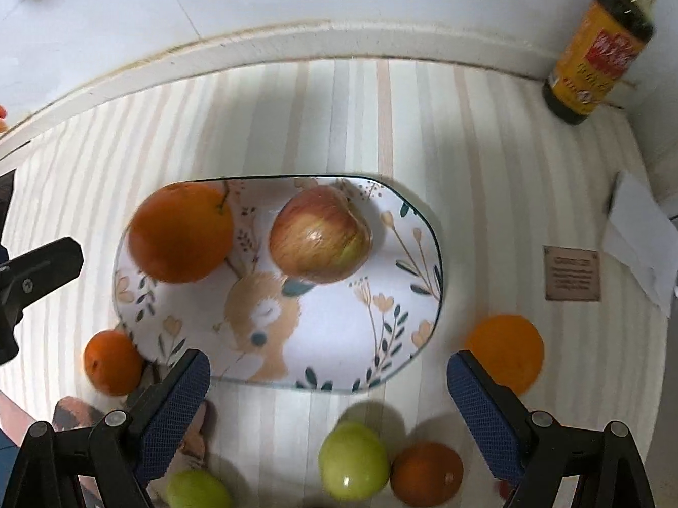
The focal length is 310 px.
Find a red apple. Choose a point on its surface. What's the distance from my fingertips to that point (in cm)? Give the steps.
Where the fingertips would meet: at (330, 353), depth ≈ 12.9 cm
Red apple: at (319, 234), depth ≈ 18.3 cm
Forward = object depth - fingertip depth = 18.3 - 12.9 = 5.4 cm
Right of the fingertips ≈ -0.6 cm
Down from the fingertips ≈ -5.6 cm
Distance = √(forward² + right² + down²) = √(5.4² + (-0.6)² + (-5.6)²) = 7.8 cm
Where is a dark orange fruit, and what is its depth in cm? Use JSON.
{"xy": [429, 471], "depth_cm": 16.9}
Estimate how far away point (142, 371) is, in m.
0.252
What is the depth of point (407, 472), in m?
0.176
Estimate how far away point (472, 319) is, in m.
0.229
